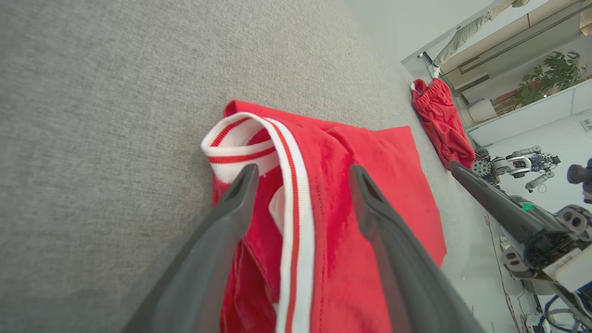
- Camera distance of point <437, 60>, in metres?
- 2.34 m
- Now find how far point <77, 289> is from point <191, 27>. I need it in metres.
- 0.14 m
- Work out whether point <77, 289> or point <191, 64> is the more distant one.
- Point <191, 64>
- Which is closer to where the photo was taken from, point <191, 27> or point <514, 19>?
- Point <191, 27>
- Point <446, 78> — depth, in metres?
- 2.98 m
- So how far away from us is point <507, 42> in this picture, in metres?
- 2.44 m
